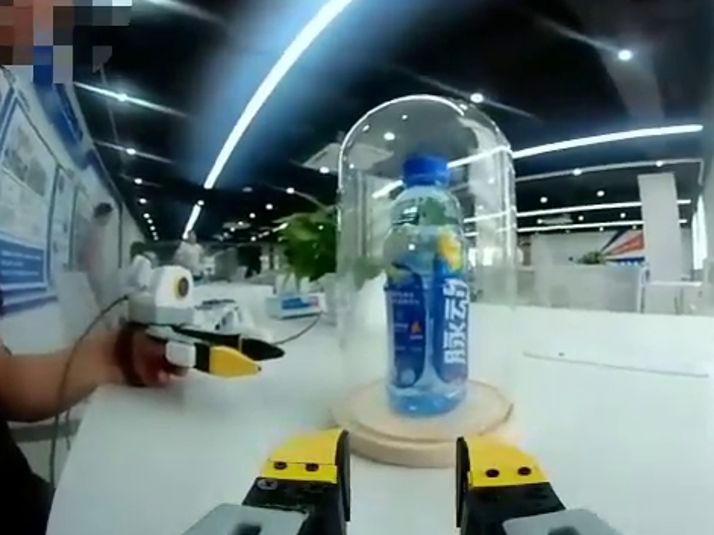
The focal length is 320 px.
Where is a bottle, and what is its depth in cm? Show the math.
Pixel: (426, 249)
Edge pixels: (386, 286), (468, 284)
Apparent span = √((468 − 386)² + (286 − 284)²) = 82 px
Physical span ≈ 6.3 cm
Distance = focal length × physical span / apparent span = 320 × 6.3 / 82 = 24.6 cm
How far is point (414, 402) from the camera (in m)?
0.245
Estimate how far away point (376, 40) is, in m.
2.216
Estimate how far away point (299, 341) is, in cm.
60.0
